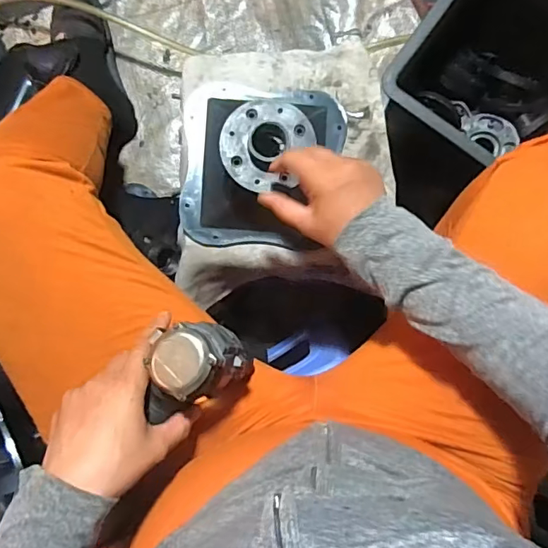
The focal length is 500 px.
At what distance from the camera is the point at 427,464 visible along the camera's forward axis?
38.2 centimetres

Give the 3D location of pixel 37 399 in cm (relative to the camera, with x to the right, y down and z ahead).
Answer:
(-20.4, 10.8, 43.5)

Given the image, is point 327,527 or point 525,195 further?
point 525,195

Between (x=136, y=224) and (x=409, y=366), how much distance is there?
0.43 meters

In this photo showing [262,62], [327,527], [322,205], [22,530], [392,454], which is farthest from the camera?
[262,62]

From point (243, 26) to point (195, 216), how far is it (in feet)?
1.41

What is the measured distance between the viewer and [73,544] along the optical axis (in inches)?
12.71

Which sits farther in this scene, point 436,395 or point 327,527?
point 436,395

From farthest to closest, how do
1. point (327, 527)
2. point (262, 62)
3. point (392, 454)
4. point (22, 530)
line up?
point (262, 62) → point (392, 454) → point (22, 530) → point (327, 527)

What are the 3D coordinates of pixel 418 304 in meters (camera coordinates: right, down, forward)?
(0.117, 0.025, 0.408)

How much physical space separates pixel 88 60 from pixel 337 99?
0.42 m

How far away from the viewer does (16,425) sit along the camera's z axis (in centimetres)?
50.9

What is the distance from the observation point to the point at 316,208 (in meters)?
0.43

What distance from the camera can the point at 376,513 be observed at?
0.847 feet

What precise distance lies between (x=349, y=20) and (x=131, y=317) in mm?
654

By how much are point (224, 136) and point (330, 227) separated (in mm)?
158

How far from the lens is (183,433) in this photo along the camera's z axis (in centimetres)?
39.5

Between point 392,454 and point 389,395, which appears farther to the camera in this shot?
point 389,395

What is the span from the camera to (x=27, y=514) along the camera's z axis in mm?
325

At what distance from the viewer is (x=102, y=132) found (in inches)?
24.94

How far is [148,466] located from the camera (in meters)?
0.36

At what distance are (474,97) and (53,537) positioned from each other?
74.5cm

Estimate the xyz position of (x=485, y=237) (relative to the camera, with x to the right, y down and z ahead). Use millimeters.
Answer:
(194, -33, 464)
